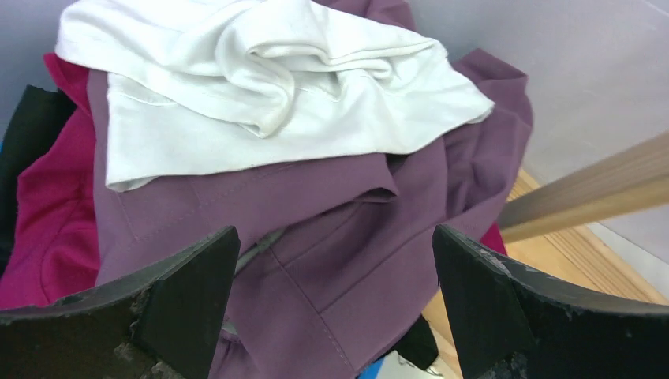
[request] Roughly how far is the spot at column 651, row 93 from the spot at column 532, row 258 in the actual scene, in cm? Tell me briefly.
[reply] Somewhere around 21.1 cm.
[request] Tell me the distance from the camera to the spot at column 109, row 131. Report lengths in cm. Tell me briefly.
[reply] 20.5 cm or so.
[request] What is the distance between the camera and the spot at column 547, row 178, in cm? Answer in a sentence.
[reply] It's 43.1 cm away.
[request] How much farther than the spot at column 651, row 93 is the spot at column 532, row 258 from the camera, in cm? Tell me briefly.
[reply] Around 11.2 cm, I think.
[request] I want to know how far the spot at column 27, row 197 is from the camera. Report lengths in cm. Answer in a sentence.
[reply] Its depth is about 22.8 cm.
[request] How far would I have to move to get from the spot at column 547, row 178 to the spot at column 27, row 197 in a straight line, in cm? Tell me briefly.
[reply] ~51.7 cm
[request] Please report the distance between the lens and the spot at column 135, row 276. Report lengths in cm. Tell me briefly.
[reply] Depth: 8.9 cm.
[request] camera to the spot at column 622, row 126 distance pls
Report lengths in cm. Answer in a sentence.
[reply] The depth is 34.5 cm.
